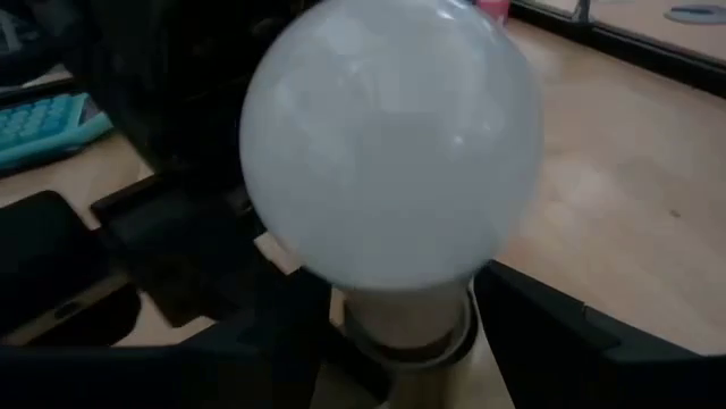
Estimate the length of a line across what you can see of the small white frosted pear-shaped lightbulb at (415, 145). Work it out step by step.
Physical span ~ 5.9 cm
Edge pixels: (239, 145), (540, 145)
Span in pixels = 540 - 239 = 301 px
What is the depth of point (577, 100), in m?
0.350
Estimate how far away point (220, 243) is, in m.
0.106
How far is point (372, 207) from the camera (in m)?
0.065
